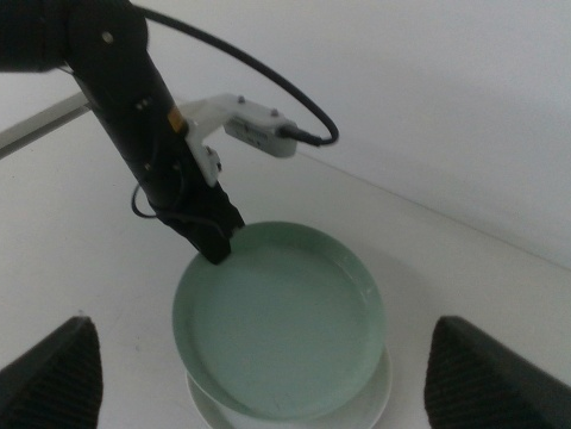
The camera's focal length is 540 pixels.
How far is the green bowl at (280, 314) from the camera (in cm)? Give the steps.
Actual size: about 18.7 cm
Edge pixels: (191, 377), (368, 272)
Apparent size = sqrt((368 - 191)^2 + (377 - 272)^2) = 206 px
Depth = focal length * actual size / apparent size = 540 * 18.7 / 206 = 49.0 cm
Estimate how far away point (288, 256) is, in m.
0.524
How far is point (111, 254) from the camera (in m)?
0.620
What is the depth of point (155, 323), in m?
0.550
